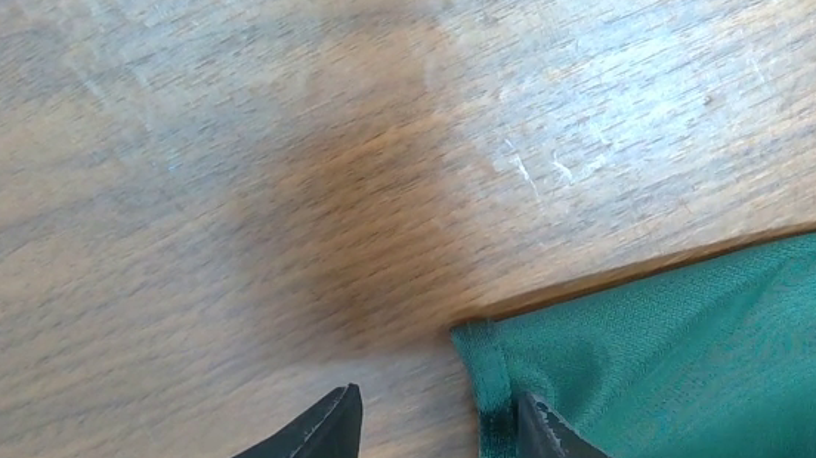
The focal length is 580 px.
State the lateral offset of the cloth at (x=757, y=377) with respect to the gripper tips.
right: 10 cm

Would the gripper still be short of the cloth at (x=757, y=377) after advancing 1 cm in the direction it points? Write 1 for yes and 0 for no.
1

